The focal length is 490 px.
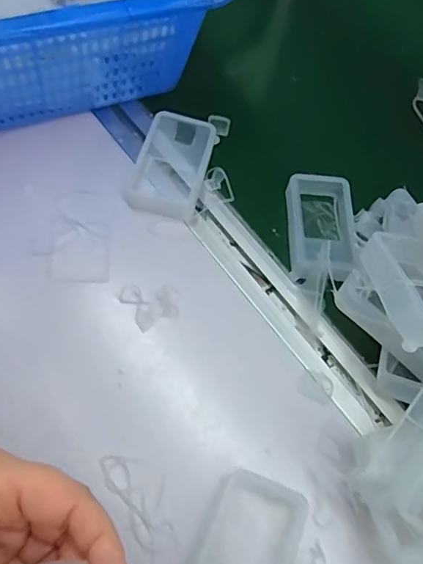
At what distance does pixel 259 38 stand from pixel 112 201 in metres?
0.826

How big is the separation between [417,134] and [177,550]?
1022 mm

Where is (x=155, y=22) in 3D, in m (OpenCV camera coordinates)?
(-0.041, -0.190, 0.373)

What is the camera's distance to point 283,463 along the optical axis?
313mm

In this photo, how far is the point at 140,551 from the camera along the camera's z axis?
28.7 centimetres

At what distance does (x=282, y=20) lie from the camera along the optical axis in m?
1.033

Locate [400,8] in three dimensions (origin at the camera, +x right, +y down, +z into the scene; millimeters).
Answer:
(355, -510, 927)

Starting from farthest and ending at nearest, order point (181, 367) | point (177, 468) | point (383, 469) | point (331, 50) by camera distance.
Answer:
1. point (331, 50)
2. point (181, 367)
3. point (177, 468)
4. point (383, 469)

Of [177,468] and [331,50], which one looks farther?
[331,50]

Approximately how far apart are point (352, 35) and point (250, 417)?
939 millimetres

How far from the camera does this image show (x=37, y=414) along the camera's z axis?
0.323 metres

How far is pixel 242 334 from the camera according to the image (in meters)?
0.353

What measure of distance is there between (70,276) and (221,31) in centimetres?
88.8

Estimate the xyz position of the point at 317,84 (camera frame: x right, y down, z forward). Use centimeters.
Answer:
(23.7, -43.6, 110.0)

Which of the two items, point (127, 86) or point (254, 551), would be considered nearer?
point (254, 551)

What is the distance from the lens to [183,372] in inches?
13.44

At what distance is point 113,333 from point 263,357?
0.108 meters

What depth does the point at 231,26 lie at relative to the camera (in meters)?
1.057

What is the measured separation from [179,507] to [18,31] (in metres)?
0.311

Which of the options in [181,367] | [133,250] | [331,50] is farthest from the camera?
[331,50]

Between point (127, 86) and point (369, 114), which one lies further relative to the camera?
point (369, 114)

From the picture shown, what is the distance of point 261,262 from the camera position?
0.402 metres

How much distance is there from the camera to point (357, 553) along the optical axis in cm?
30.4
